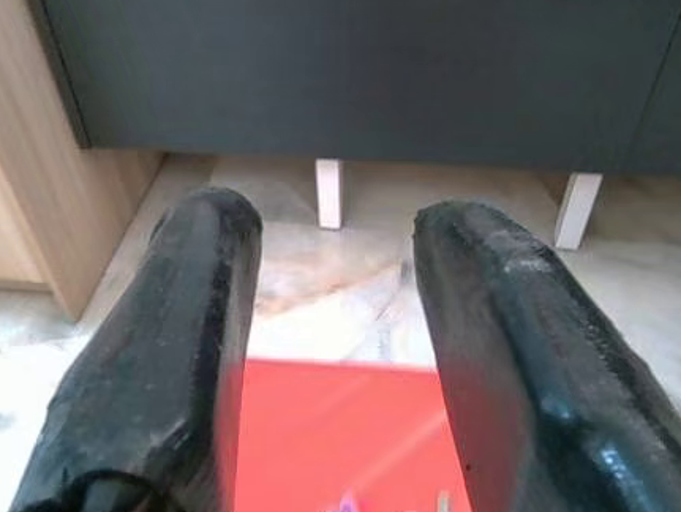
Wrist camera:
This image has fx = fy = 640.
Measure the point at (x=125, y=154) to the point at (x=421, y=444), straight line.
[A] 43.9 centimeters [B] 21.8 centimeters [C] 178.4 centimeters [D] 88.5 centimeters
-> D
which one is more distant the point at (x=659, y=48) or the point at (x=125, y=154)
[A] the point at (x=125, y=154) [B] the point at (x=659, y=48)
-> A
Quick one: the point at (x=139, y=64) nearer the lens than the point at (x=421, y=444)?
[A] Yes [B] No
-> B
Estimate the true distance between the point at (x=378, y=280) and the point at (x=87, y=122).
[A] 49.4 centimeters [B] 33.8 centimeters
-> A
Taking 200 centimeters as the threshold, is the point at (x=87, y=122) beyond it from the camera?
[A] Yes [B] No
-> B
